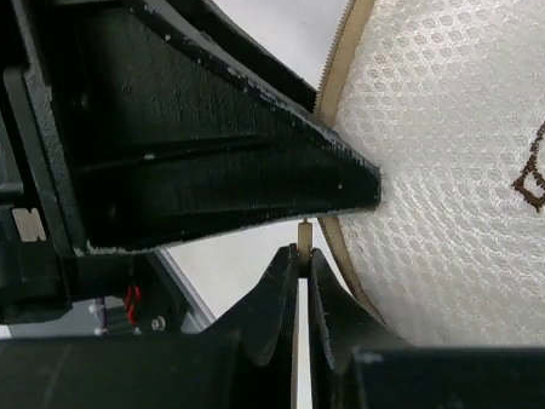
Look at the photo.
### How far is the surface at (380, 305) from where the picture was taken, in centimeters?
Around 12.6 centimeters

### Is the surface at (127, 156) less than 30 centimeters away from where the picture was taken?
Yes

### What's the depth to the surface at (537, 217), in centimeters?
Around 10.0 centimeters

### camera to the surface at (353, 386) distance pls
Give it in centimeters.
Around 3.5 centimeters

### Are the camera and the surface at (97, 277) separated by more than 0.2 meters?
Yes

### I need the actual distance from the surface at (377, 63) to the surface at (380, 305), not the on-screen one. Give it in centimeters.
Around 6.4 centimeters

